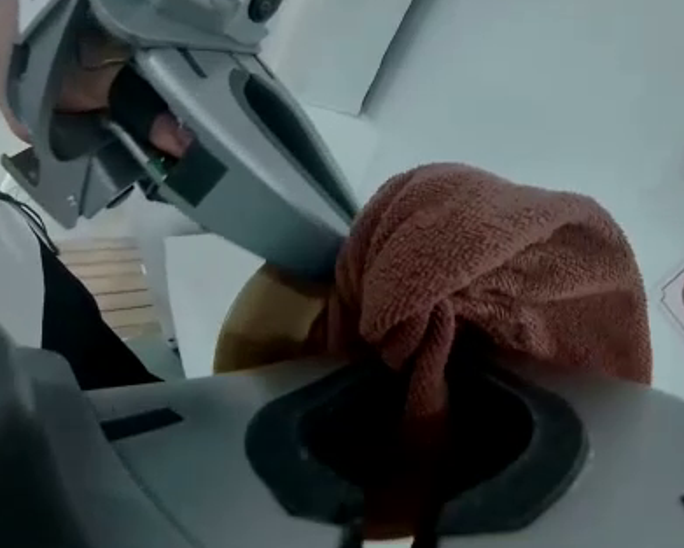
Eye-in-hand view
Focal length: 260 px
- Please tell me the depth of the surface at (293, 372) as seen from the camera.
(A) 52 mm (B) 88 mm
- B
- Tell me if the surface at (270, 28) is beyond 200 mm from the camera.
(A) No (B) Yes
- B
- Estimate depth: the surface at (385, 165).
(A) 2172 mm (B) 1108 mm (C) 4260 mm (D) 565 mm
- D
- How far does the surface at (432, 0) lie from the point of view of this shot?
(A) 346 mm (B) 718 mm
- A
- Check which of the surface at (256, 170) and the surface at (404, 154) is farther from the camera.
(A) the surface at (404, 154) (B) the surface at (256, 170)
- A
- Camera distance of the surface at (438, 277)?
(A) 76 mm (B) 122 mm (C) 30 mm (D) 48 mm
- A
